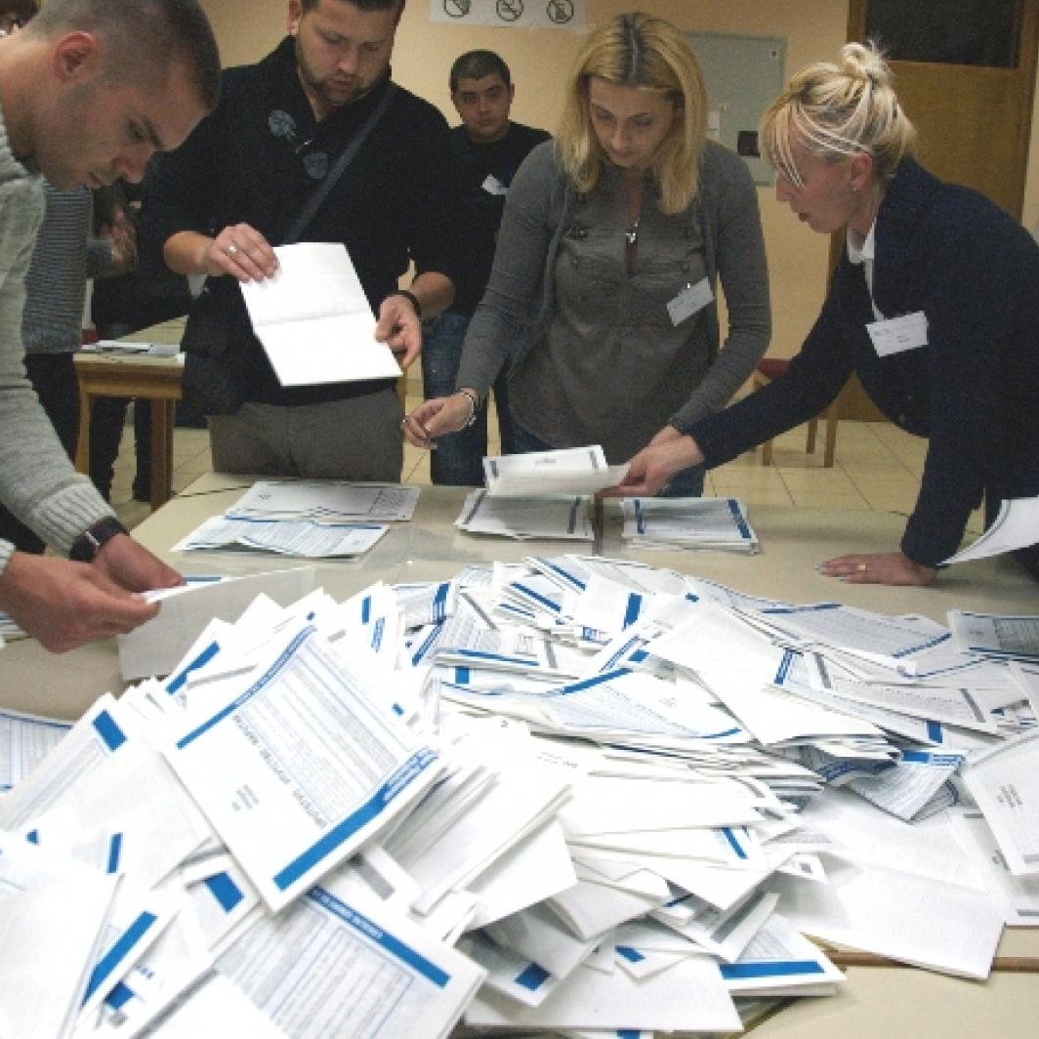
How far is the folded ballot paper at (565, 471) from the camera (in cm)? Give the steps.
Edges: (485, 482), (627, 468)
True size ≈ 23.9 cm
Size in the image = √((627 - 485)² + (482 - 468)²) = 143 px
Focal length ≈ 1270 px
Distance = focal length × true size / size in the image = 1270 × 23.9 / 143 = 212.3 cm
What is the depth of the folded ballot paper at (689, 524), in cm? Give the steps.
Edges: (622, 523), (754, 531)
True size ≈ 23.3 cm
Size in the image = √((754 - 622)² + (531 - 523)²) = 132 px
Distance = focal length × true size / size in the image = 1270 × 23.3 / 132 = 224.2 cm
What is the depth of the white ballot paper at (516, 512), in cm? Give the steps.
Edges: (458, 516), (592, 526)
True size ≈ 23.6 cm
Size in the image = √((592 - 458)² + (526 - 516)²) = 134 px
Distance = focal length × true size / size in the image = 1270 × 23.6 / 134 = 223.7 cm
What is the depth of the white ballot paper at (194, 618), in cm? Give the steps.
Edges: (121, 677), (311, 568)
True size ≈ 25.3 cm
Size in the image = √((311 - 121)² + (677 - 568)²) = 219 px
Distance = focal length × true size / size in the image = 1270 × 25.3 / 219 = 146.7 cm
